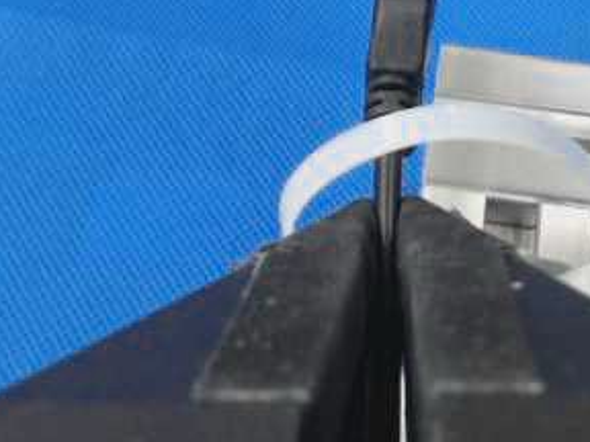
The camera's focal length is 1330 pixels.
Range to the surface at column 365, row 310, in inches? Roughly 5.3 inches from the viewpoint.
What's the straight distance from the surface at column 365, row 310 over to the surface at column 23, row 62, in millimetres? Looks like 116 millimetres.
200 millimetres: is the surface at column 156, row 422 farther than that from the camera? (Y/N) N.
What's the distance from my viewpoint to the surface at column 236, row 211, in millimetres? Estimated at 218 millimetres.
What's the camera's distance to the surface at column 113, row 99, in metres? About 0.228 metres from the camera.
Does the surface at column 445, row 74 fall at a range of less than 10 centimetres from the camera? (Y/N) N.
